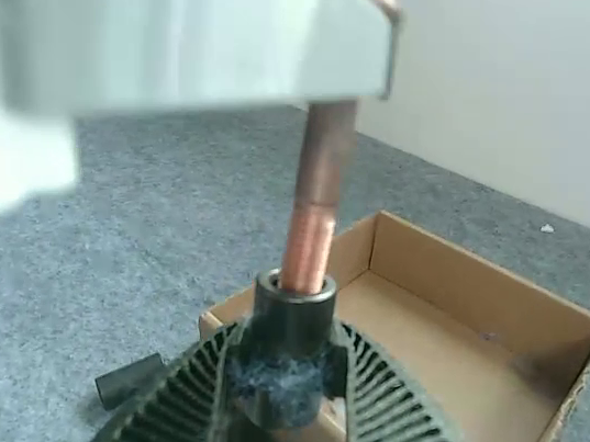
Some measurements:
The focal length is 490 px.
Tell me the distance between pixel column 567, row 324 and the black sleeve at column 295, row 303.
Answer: 0.223 metres
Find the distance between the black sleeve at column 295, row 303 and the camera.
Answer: 0.101 metres
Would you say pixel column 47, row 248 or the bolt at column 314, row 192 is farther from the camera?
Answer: pixel column 47, row 248
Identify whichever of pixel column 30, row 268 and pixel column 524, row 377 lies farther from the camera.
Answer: pixel column 30, row 268
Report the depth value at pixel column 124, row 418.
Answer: 0.086 metres
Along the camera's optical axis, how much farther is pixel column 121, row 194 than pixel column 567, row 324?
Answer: 0.168 metres
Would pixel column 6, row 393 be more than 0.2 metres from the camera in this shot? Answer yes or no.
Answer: yes
